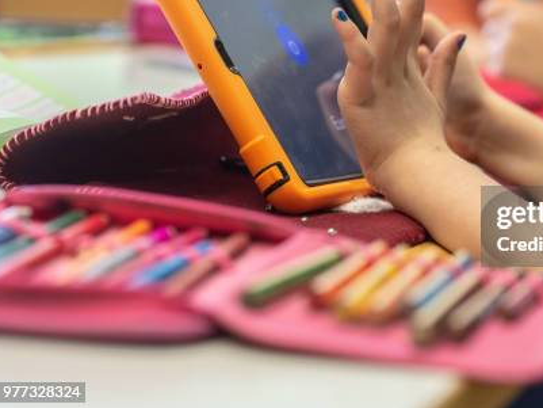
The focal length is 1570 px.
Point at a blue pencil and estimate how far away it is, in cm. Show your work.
Pixel: (168, 266)
Opposite edges: (130, 286), (211, 244)
Apparent span = √((211 - 130)² + (286 - 244)²) = 91 px
True span ≈ 5.8 cm
Distance from the camera = focal length × true span / apparent span = 1570 × 5.8 / 91 = 100.1 cm
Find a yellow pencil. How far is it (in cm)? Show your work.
Pixel: (102, 250)
Opposite edges: (56, 278), (149, 220)
Apparent span = √((149 - 56)² + (278 - 220)²) = 110 px
True span ≈ 7.3 cm
Distance from the camera = focal length × true span / apparent span = 1570 × 7.3 / 110 = 104.2 cm
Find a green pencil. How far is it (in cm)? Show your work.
Pixel: (290, 277)
Opposite edges: (243, 301), (339, 251)
Apparent span = √((339 - 243)² + (301 - 251)²) = 108 px
True span ≈ 6.9 cm
Distance from the camera = focal length × true span / apparent span = 1570 × 6.9 / 108 = 100.3 cm
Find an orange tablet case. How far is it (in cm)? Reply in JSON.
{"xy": [214, 64], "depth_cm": 129.2}
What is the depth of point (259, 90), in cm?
132.6
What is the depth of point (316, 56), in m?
1.428
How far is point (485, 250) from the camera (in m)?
1.239
